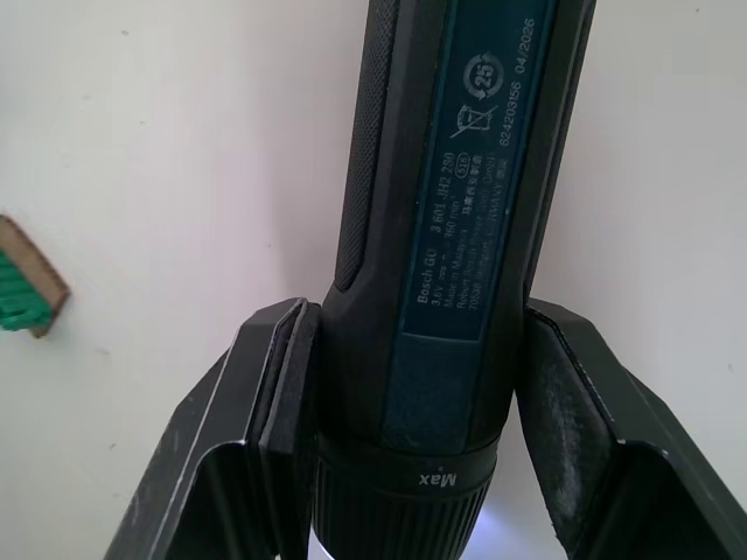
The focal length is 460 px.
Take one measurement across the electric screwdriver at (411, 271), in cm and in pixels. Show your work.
Actual size ≈ 3.1 cm
Edges: (338, 260), (528, 290)
Size in the image = √((528 - 338)² + (290 - 260)²) = 192 px
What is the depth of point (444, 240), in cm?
6.7
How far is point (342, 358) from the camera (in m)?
0.077
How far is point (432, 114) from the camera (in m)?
0.064
